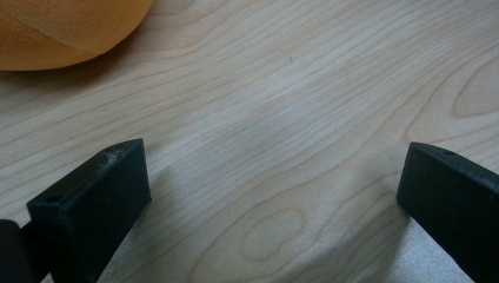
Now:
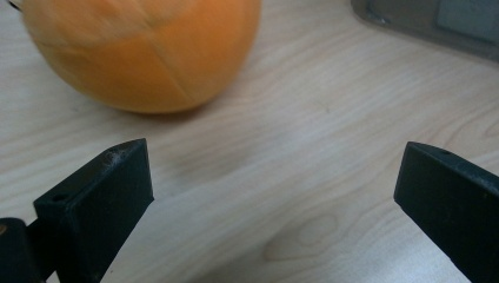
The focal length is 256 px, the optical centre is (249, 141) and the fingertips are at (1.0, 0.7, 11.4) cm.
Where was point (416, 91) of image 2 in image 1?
[412, 27]
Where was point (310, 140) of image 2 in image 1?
[264, 102]
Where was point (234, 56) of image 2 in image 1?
out of view
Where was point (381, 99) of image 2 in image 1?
[366, 40]
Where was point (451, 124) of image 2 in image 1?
[463, 67]
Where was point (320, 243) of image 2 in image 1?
[280, 254]
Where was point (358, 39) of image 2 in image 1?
out of view
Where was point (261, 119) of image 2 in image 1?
[195, 77]
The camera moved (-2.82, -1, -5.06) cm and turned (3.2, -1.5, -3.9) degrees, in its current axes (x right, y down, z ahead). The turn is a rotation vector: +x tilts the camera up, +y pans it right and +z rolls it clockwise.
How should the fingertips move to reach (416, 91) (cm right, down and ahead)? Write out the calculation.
In image 1: (412, 27)
Lens distortion: small
Without the rotation = (412, 27) rotated by (-3.2, 1.5, 3.9) degrees = (425, 53)
Disparity in y = 53 - 91 = -38 px
Pixels from centre = 53 - 141 = -88 px
Depth = (focal length * move down - pixels from centre * move ahead) / disparity = (256 * (-1) - (-88) * (-5.06)) / (-38) = (-256 - 445.28) / (-38) = -701.28 / (-38) = 18.5 cm
Right of the camera = (x - centre x) * depth / focal length = (416 - 249) * 18.5 / 256 = 12.1 cm
Down from the camera = (y - centre y) * depth / focal length = (91 - 141) * 18.5 / 256 = -3.6 cm
Offset = (right, down, depth) - fingertips = (12.1, -3.6, 18.5) - (1.0, 0.7, 11.4) = (11.1, -4.3, 7.1) cm
Is that point where the fingertips would close? no
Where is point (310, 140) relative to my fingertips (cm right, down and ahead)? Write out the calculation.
In image 1: (264, 102)
Lens distortion: small
Without the rotation = (264, 102) rotated by (-3.2, 1.5, 3.9) degrees = (273, 118)
Disparity in x = 273 - 310 = -37 px
Pixels from centre = 273 - 249 = 24 px
Depth = (focal length * move right - pixels from centre * move ahead) / disparity = (256 * (-2.82) - 24 * (-5.06)) / (-37) = (-721.92 - (-121.44)) / (-37) = -600.48 / (-37) = 16.2 cm
Right of the camera = (x - centre x) * depth / focal length = (310 - 249) * 16.2 / 256 = 3.9 cm
Down from the camera = (y - centre y) * depth / focal length = (140 - 141) * 16.2 / 256 = -0.1 cm
Offset = (right, down, depth) - fingertips = (3.9, -0.1, 16.2) - (1.0, 0.7, 11.4) = (2.9, -0.8, 4.8) cm
Is that point where the fingertips would close? no
